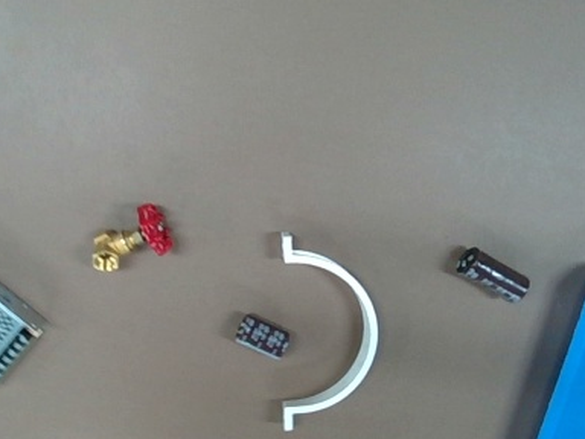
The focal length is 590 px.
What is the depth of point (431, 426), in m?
0.615
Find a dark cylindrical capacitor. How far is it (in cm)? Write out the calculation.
Position in the image: (474, 264)
Endpoints: (460, 256), (525, 294)
Size in the image = sqrt((525 - 460)^2 + (294 - 256)^2) = 75 px
Actual size: about 6.9 cm
Depth = focal length * actual size / size in the image = 590 * 6.9 / 75 = 54.3 cm
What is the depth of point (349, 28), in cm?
54.3
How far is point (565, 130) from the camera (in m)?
0.557
